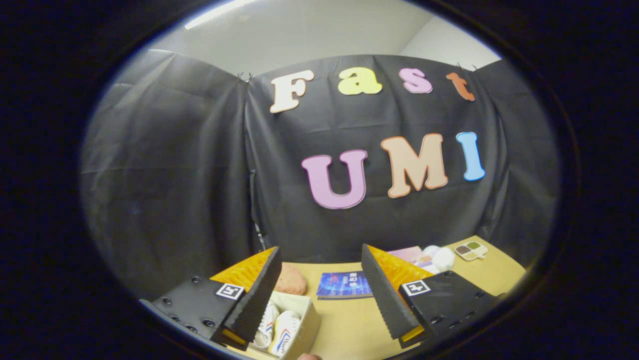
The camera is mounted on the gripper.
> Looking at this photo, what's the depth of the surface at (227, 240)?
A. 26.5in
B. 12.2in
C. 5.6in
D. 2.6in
A. 26.5in
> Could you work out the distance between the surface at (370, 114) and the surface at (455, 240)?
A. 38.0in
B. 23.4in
A. 38.0in
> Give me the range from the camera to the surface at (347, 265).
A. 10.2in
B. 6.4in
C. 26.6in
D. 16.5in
C. 26.6in
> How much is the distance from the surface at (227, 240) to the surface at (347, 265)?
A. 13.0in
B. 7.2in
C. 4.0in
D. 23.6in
D. 23.6in
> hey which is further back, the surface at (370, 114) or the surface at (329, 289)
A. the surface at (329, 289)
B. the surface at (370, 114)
B. the surface at (370, 114)
